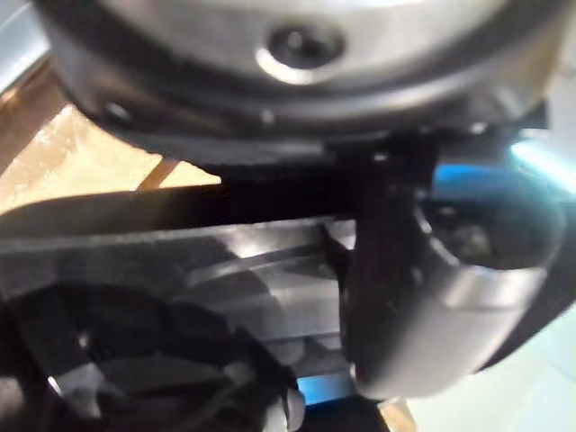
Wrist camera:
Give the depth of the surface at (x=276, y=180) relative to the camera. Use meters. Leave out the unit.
0.071
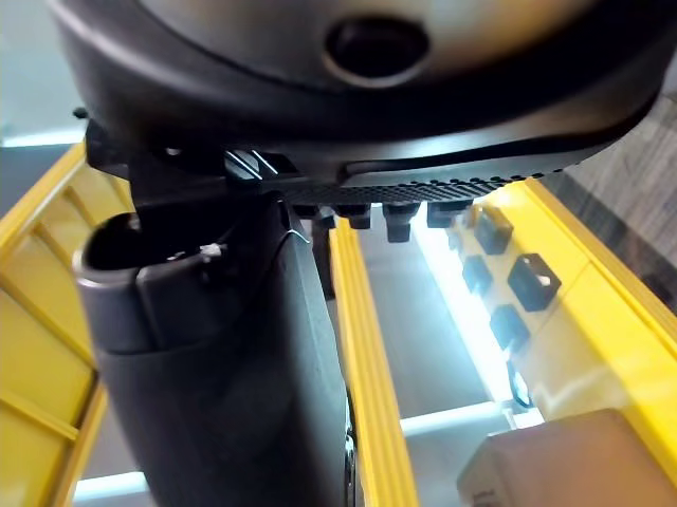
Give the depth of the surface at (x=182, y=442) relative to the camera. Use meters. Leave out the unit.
0.056
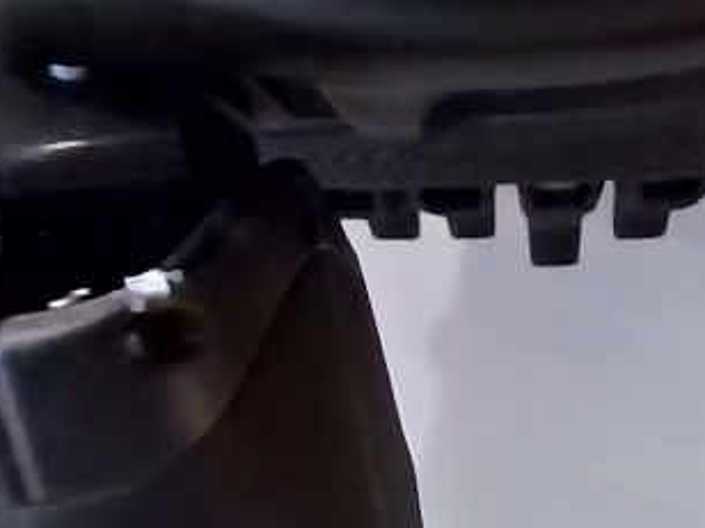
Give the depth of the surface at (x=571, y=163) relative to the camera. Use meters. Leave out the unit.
0.081
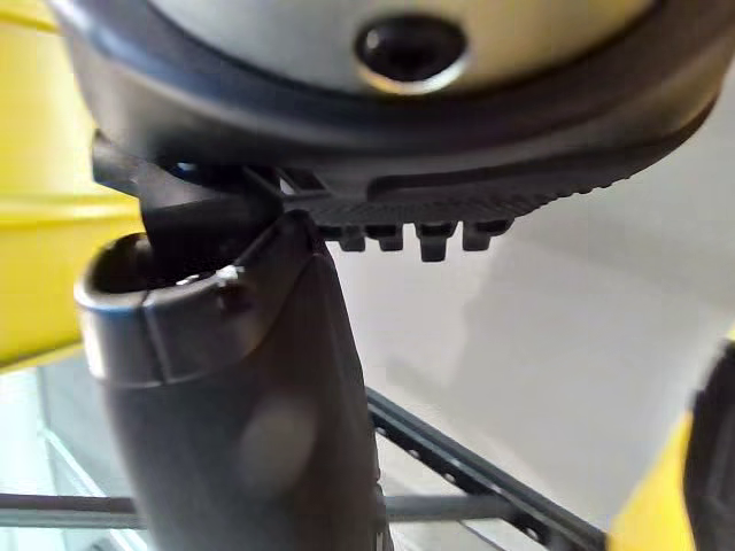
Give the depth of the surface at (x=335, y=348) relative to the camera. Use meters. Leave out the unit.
0.075
